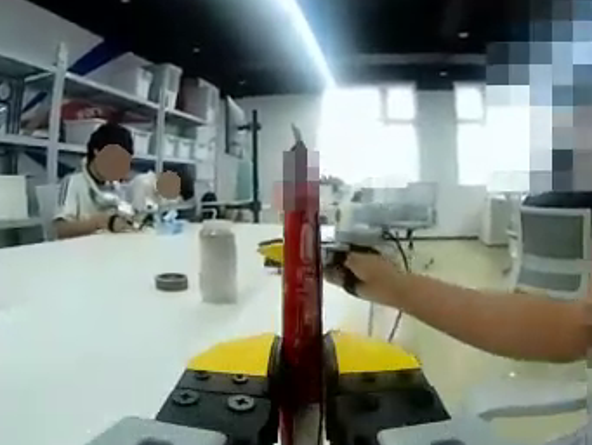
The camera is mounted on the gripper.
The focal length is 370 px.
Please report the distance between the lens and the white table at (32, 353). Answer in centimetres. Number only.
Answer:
40.0
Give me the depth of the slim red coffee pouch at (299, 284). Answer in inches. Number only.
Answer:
4.1
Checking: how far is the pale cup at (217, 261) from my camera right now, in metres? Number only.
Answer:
0.716
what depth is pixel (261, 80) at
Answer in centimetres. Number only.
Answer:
494.7
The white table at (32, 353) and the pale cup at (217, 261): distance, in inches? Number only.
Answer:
15.9
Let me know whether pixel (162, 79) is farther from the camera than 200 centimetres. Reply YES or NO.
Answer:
YES
